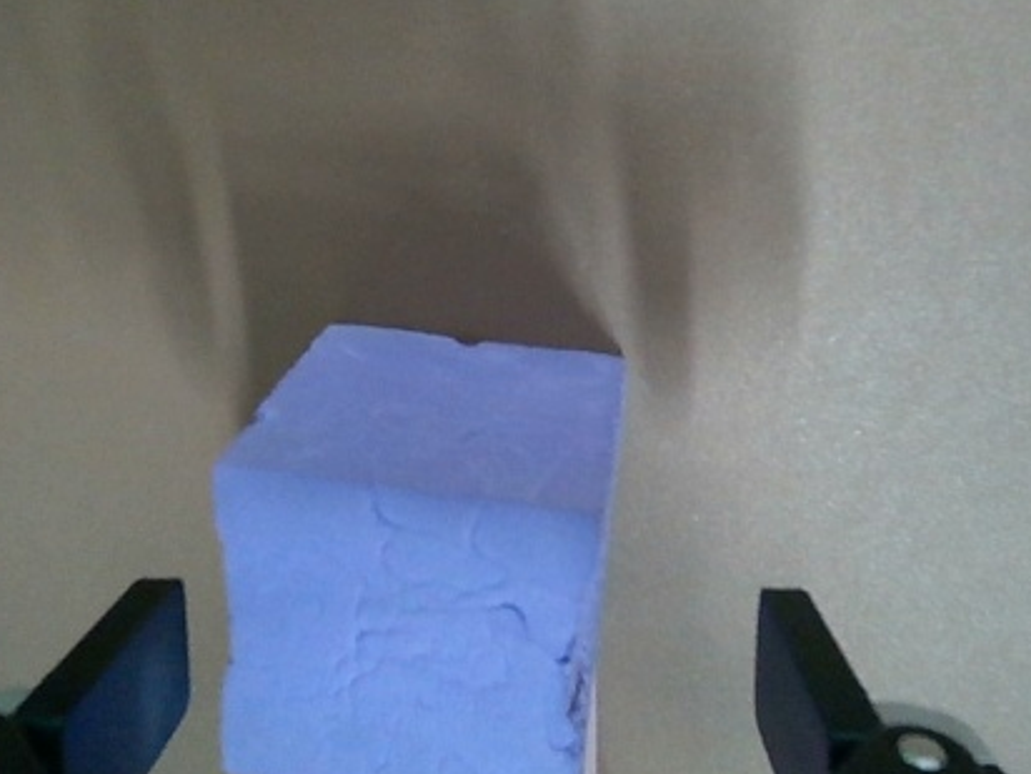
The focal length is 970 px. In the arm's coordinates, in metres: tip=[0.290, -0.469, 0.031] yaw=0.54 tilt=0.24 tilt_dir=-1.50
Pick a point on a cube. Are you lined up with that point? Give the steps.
Cube: pixel (421, 607)
Where the gripper would land: (475, 638)
Offset right in the image ≈ -0.004 m
Offset up in the image ≈ 0.019 m
Image right, in the arm's axes = (cos(yaw), sin(yaw)) = (cos(0.54), sin(0.54)) = (0.858, 0.514)
Image up, in the arm's axes = (-sin(yaw), cos(yaw)) = (-0.514, 0.858)
Move = offset right × image right + offset up × image up = -0.004 × (0.858, 0.514) + 0.019 × (-0.514, 0.858) = (-0.013, 0.014) m
Goal = tip + move = (0.290, -0.469) + (-0.013, 0.014) = (0.277, -0.455) m
Distance to move = √((-0.013)² + 0.014²) = 0.019 m
Lined up (within 0.02 m)? 0.019 < 0.02, so yes
